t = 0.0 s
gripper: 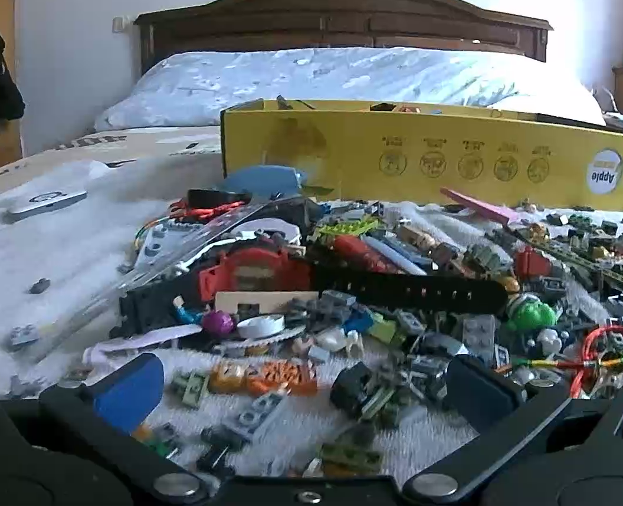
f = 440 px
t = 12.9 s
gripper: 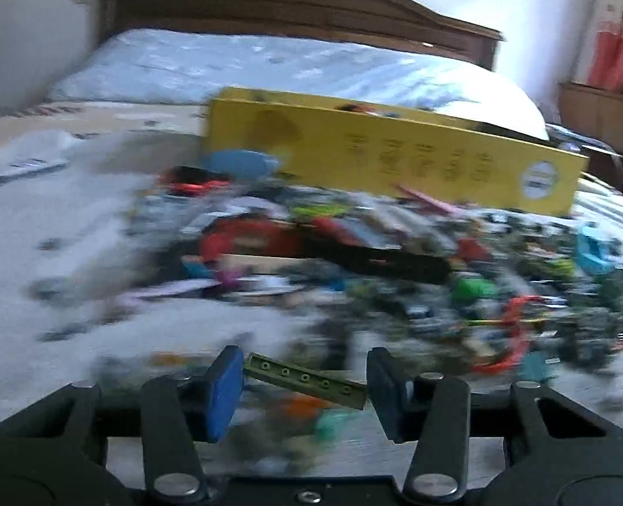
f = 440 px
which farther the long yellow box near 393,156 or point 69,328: The long yellow box near 393,156.
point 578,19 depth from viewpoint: 2030 millimeters.
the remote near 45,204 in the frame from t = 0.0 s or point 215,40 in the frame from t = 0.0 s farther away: Point 215,40 in the frame from t = 0.0 s.
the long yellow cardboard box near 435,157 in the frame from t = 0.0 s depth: 414 millimeters.
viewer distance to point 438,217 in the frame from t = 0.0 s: 380 millimeters.
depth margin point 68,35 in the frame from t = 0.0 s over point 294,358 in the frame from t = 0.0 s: 1832 millimeters.
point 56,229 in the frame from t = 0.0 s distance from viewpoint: 361 millimeters.
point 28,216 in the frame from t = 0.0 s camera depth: 410 millimeters.
